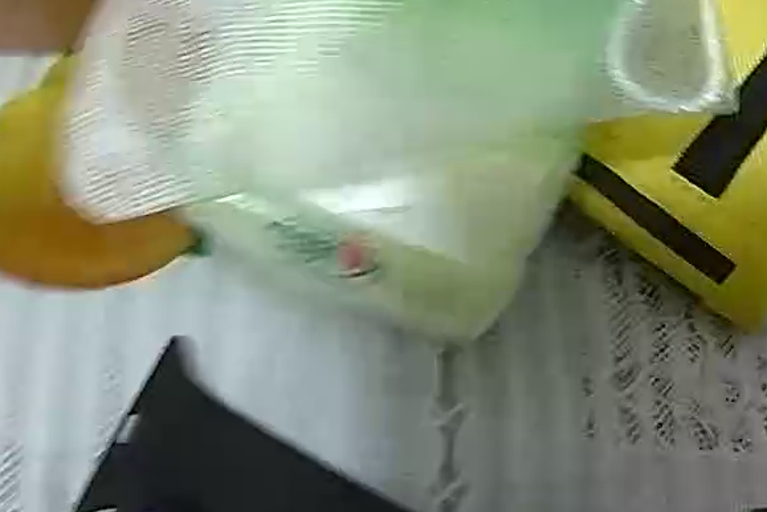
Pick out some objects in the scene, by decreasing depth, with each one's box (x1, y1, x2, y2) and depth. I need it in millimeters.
black strap: [576, 155, 735, 285]; 145 mm
light green package: [185, 135, 579, 341]; 118 mm

